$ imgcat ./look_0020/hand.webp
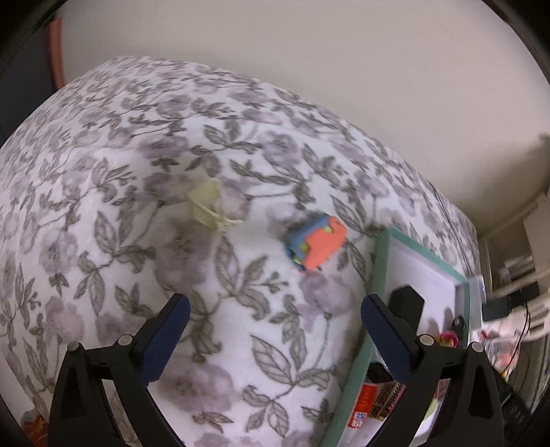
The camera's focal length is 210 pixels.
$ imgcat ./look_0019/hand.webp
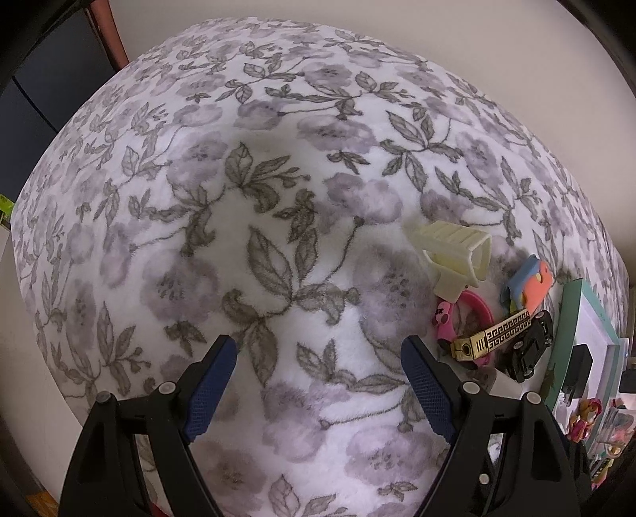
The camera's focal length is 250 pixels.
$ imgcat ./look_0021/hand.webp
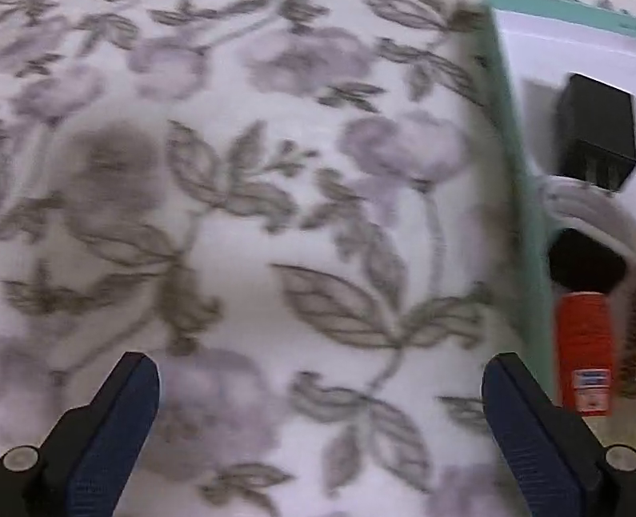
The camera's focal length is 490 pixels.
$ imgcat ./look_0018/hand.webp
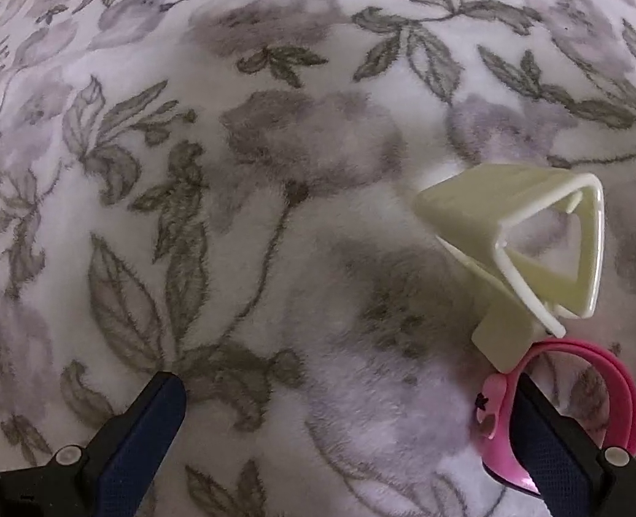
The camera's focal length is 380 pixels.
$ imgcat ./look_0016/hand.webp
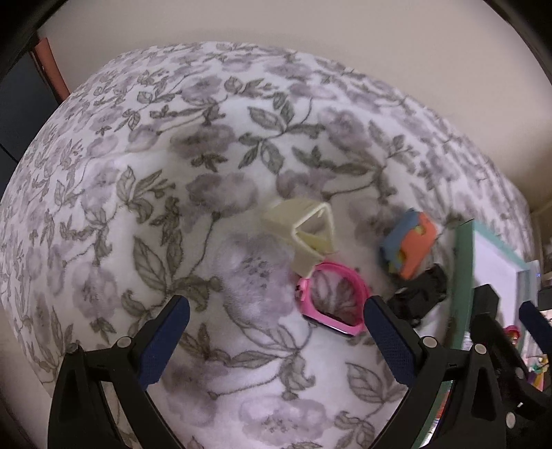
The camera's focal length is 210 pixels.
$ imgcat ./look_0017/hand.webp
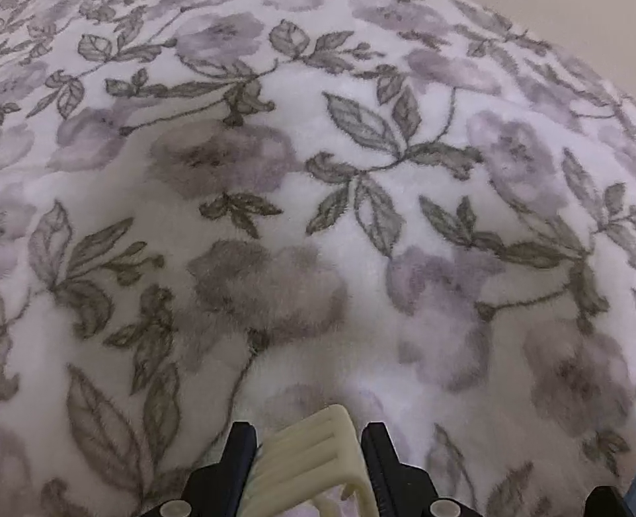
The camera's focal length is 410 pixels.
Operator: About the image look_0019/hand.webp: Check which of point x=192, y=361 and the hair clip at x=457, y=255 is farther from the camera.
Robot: point x=192, y=361
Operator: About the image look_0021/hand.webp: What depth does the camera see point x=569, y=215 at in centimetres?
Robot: 20.3 cm
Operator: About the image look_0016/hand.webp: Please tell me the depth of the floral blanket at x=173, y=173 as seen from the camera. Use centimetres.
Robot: 18.8 cm
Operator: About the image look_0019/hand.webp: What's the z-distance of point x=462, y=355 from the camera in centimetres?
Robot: 13.2 cm
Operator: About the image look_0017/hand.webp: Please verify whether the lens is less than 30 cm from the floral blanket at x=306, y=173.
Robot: yes
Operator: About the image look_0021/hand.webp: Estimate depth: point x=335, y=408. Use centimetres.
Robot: 19.2 cm
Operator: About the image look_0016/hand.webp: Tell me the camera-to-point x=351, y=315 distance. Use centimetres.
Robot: 15.7 cm
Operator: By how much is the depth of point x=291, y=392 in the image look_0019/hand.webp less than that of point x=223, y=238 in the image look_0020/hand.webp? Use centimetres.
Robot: 5.6 cm
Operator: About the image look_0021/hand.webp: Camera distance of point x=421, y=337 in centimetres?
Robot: 20.3 cm
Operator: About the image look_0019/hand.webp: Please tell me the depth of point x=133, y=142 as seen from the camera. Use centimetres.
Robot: 20.1 cm
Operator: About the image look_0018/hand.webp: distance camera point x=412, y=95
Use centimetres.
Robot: 13.1 cm
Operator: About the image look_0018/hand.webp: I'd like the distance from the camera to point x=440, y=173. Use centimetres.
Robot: 12.3 cm
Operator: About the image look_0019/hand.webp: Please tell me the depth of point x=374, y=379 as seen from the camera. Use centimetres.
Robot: 15.7 cm
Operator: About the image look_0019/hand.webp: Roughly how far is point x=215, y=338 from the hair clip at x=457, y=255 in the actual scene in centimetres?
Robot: 17.1 cm
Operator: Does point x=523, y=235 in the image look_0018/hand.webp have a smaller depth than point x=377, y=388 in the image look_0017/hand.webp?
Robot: yes
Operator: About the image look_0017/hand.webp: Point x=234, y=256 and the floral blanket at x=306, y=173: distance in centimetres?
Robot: 5.5 cm
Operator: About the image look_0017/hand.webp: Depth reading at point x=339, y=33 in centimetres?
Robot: 25.6 cm
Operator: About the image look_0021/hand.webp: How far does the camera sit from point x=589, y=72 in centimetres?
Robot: 26.2 cm
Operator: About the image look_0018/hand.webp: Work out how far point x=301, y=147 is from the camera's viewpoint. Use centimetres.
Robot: 13.0 cm
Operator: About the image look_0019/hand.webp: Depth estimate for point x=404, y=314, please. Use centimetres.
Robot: 16.8 cm
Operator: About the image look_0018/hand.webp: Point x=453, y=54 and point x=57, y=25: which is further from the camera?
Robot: point x=57, y=25
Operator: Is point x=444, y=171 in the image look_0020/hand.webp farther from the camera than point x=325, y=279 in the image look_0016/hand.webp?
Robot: yes
